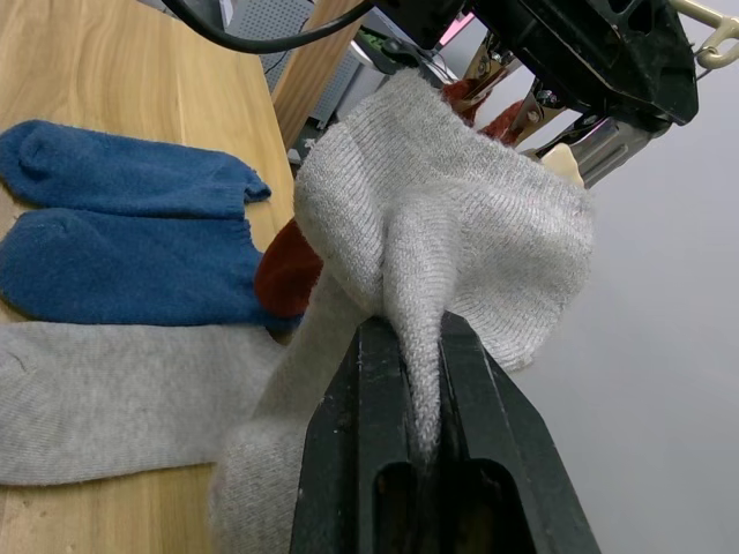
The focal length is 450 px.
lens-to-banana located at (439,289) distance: No banana in this image
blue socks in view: Yes
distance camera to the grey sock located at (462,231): 100 millimeters
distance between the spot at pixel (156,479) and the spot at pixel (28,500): 49 millimeters
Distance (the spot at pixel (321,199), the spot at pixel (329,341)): 34 millimeters
